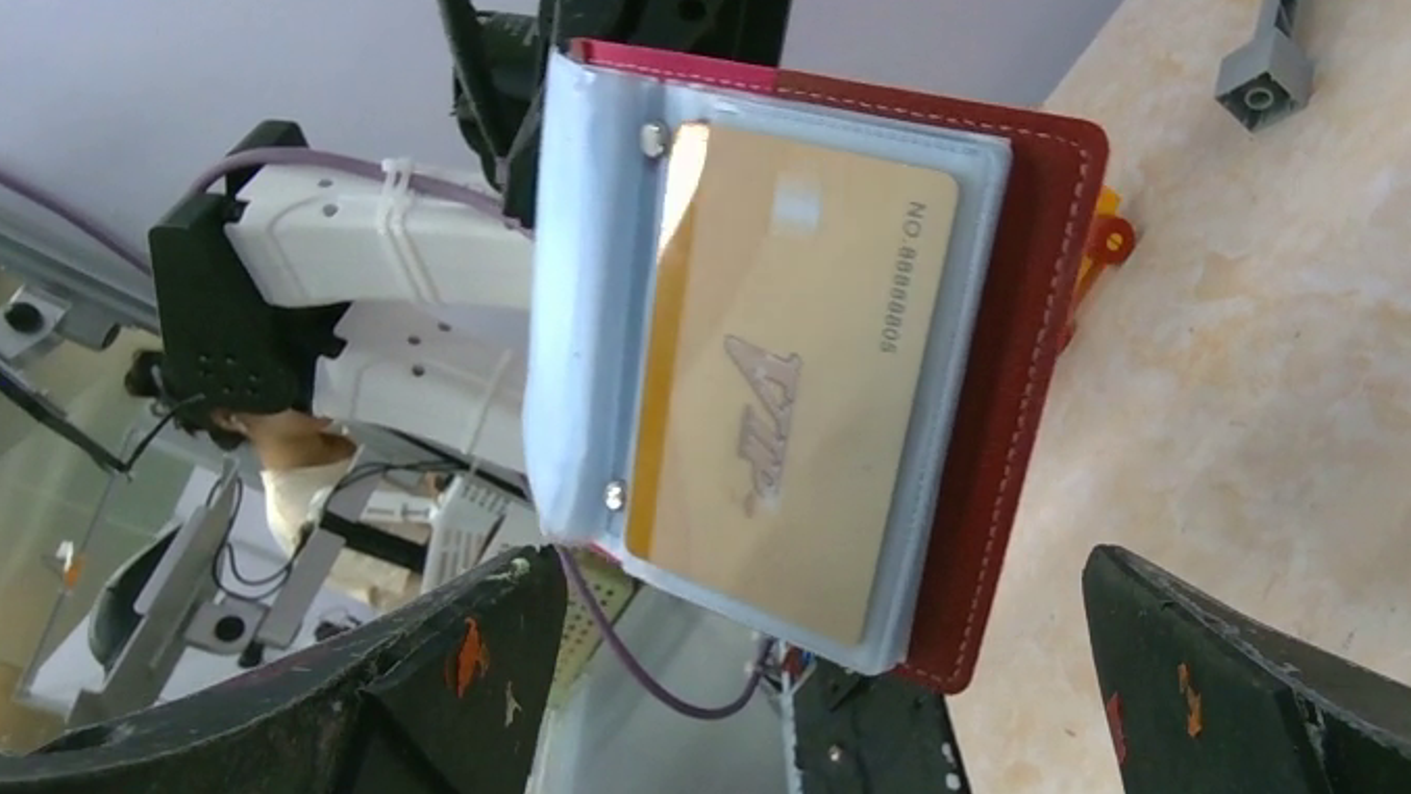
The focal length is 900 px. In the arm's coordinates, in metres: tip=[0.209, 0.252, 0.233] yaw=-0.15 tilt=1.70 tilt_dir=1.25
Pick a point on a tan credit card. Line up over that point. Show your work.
Tan credit card: at (805, 228)
Where the gripper would land: (876, 598)
Gap right in the image ≈ 0.035 m, ignoring height (the point only appears left of the landing spot because of the viewpoint)
Gap up in the image ≈ 0.029 m
Image right, in the arm's axes = (cos(yaw), sin(yaw)) = (cos(-0.15), sin(-0.15)) = (0.989, -0.149)
Image up, in the arm's axes = (-sin(yaw), cos(yaw)) = (0.149, 0.989)
Move = gap right * image right + gap up * image up = 0.035 * (0.989, -0.149) + 0.029 * (0.149, 0.989) = (0.039, 0.023) m
New position = tip + move = (0.209, 0.252) + (0.039, 0.023) = (0.248, 0.275) m
Distance to move = sqrt(0.039^2 + 0.023^2) = 0.045 m
Lined up before the move (within 0.02 m)? 0.045 >= 0.02, so no
